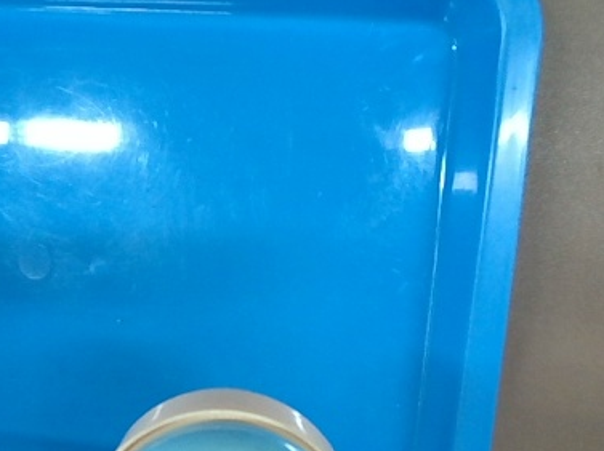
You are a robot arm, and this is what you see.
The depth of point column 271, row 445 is 5 in.
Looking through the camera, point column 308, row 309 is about 10 in away.
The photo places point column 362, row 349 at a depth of 10 in.
